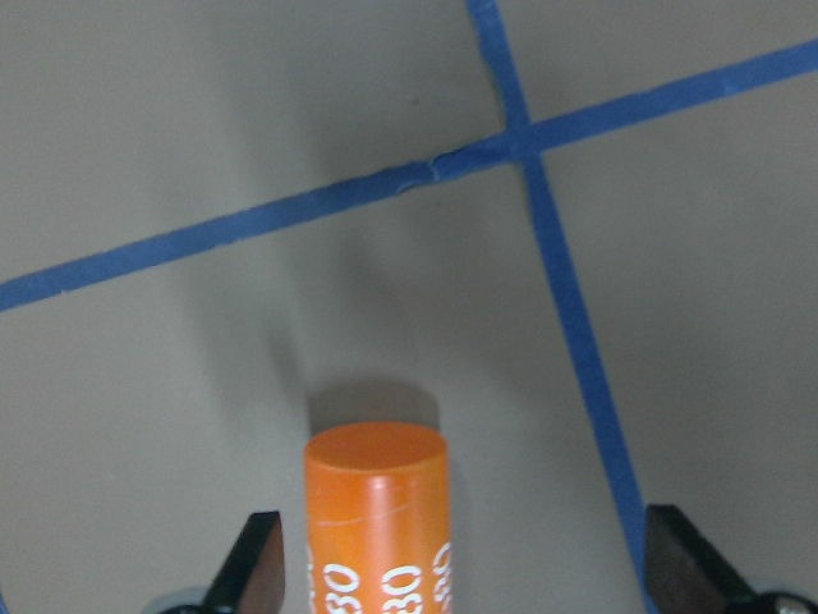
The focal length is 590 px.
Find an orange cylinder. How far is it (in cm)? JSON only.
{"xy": [376, 473], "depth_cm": 17.1}
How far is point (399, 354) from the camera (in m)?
0.209
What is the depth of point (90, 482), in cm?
21.6
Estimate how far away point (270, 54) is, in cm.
19.8
